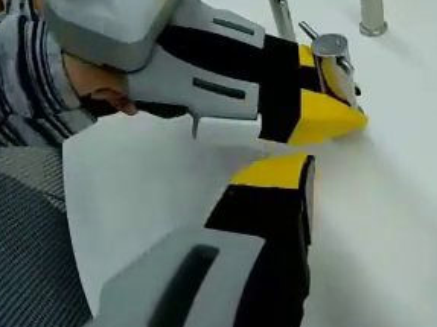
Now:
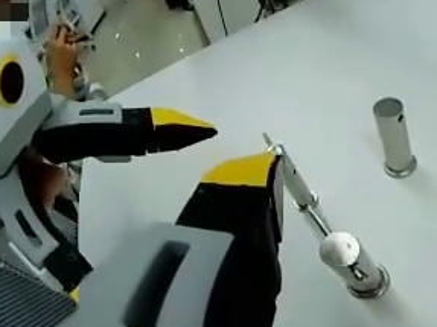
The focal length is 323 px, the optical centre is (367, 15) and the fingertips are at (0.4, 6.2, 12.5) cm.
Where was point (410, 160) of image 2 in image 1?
[382, 24]
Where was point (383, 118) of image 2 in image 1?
out of view
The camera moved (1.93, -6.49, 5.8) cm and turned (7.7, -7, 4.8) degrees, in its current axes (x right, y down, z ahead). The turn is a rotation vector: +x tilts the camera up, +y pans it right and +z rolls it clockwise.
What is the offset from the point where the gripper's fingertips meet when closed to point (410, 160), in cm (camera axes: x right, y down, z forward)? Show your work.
In image 1: (382, 24)
Lens distortion: too large to triangulate
Depth by eye ≈ 21.6 cm
Right of the camera ≈ 3.1 cm
Down from the camera ≈ 10.5 cm
From the fingertips = (right, down, depth) - fingertips = (3.1, 10.5, 21.6) - (0.4, 6.2, 12.5) = (2.7, 4.3, 9.1) cm
Between the fingers? no
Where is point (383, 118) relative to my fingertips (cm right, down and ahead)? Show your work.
In image 1: out of view, so can't triangulate
Depth by eye ≈ 19.4 cm
Right of the camera ≈ 1.0 cm
Down from the camera ≈ 6.4 cm
From the fingertips = (right, down, depth) - fingertips = (1.0, 6.4, 19.4) - (0.4, 6.2, 12.5) = (0.6, 0.2, 6.9) cm
Between the fingers? no
